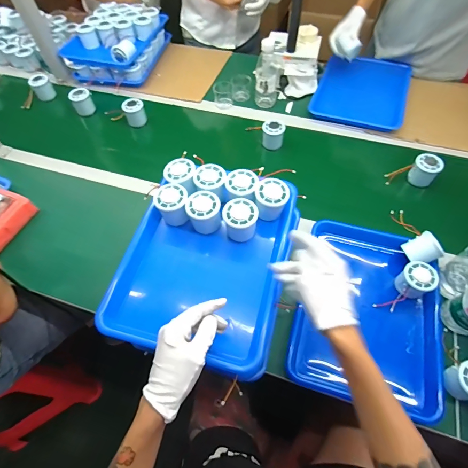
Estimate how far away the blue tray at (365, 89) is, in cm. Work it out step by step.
Opposite edges: (311, 97), (405, 113)
Real span ~ 28.7 cm
Apparent span = sqrt((405 - 311)**2 + (113 - 97)**2) = 95 px
Focal length ~ 300 px
Distance from the camera = focal length * real span / apparent span = 300 * 28.7 / 95 = 90.6 cm
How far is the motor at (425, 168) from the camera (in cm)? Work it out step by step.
Opposite edges: (434, 154), (416, 187)
Real span ~ 9.0 cm
Apparent span = sqrt((434 - 416)**2 + (187 - 154)**2) = 38 px
Distance from the camera = focal length * real span / apparent span = 300 * 9.0 / 38 = 71.1 cm
